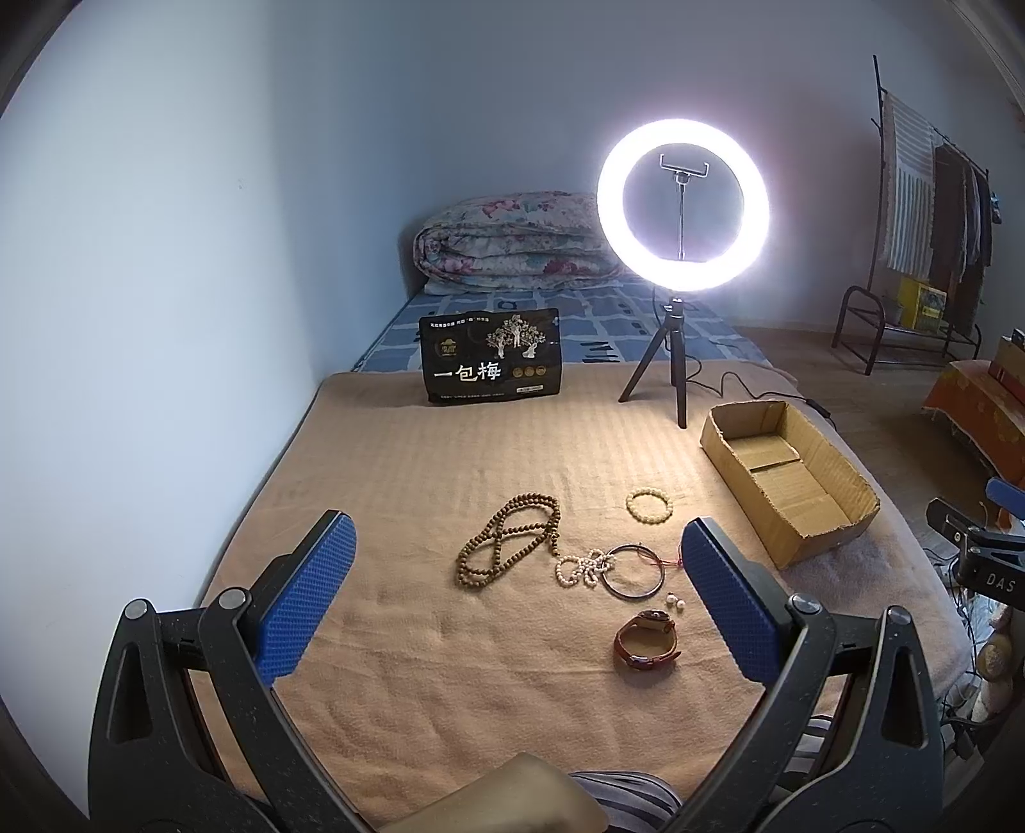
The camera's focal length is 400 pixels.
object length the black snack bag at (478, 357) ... 23.4 cm.
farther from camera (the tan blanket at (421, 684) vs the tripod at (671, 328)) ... The tripod.
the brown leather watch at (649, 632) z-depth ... 31.7 cm.
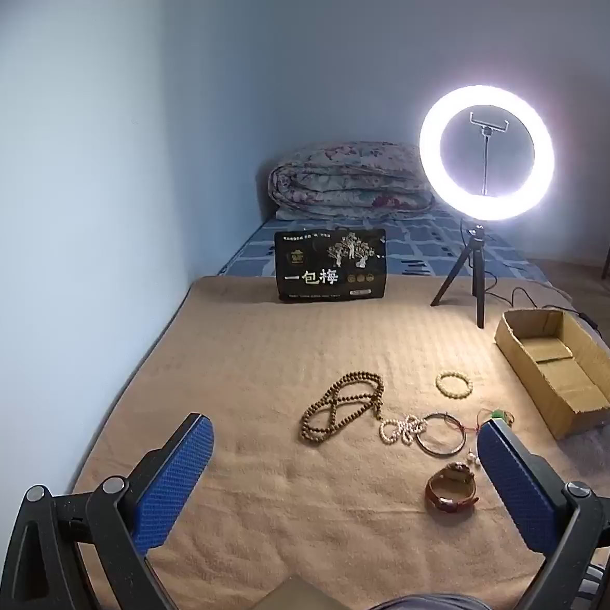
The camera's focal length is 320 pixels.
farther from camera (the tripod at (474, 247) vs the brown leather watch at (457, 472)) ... The tripod.
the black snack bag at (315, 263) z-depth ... 65.8 cm.
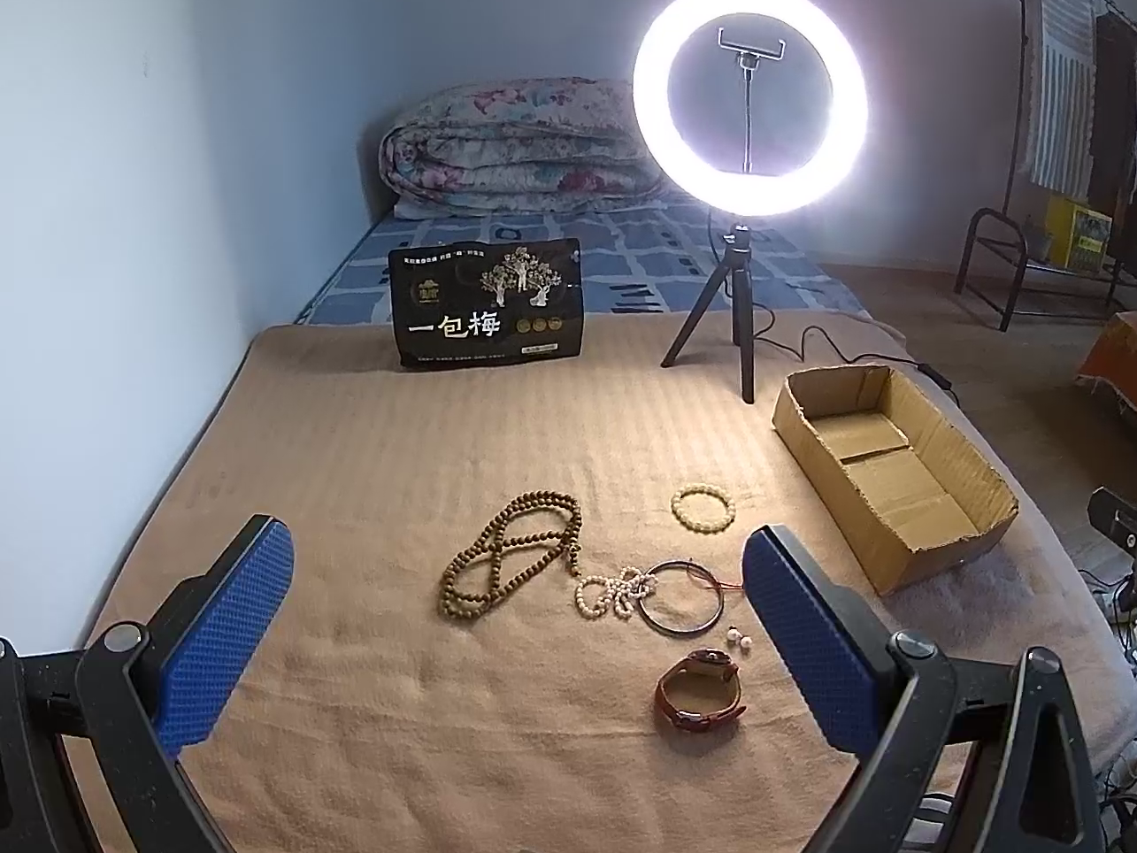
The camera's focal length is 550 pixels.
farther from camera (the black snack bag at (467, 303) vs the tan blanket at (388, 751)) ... The black snack bag.
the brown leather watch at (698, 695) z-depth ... 31.2 cm.
